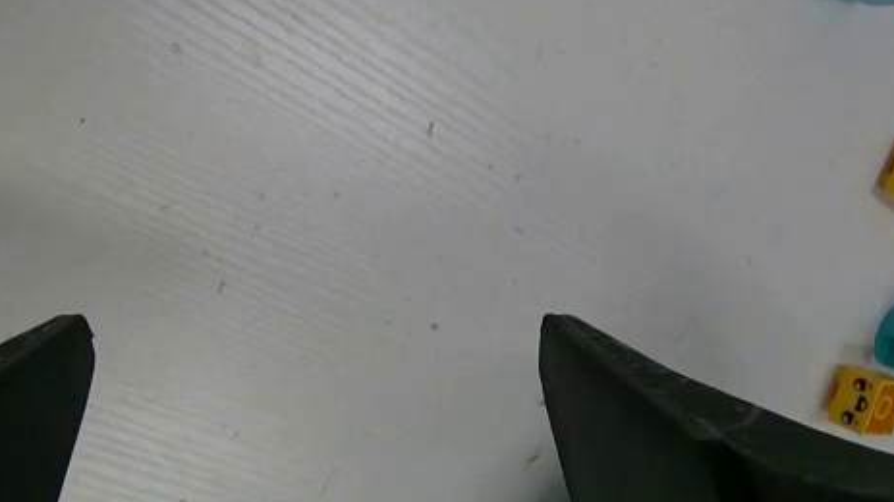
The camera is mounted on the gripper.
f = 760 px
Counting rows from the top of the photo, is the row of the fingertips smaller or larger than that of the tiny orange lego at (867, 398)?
smaller

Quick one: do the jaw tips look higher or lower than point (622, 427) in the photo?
higher

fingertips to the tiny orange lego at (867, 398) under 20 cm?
nope

